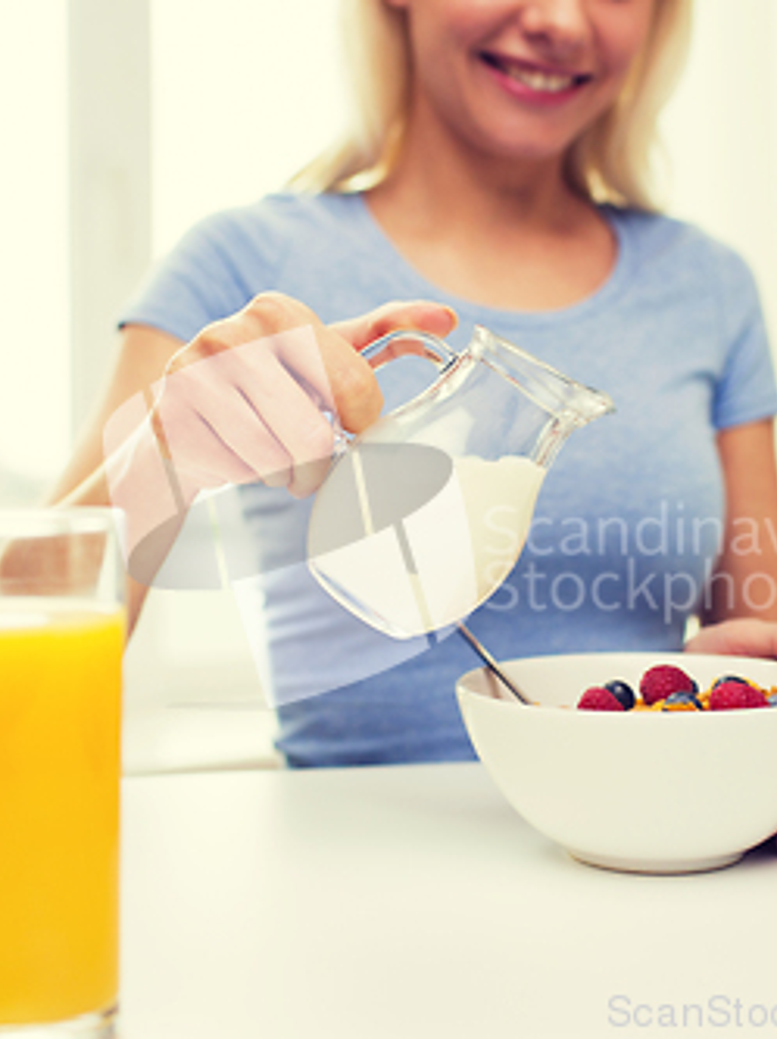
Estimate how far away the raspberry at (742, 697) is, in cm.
64.3
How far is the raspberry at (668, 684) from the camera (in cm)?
71.5
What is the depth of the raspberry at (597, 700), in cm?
65.8
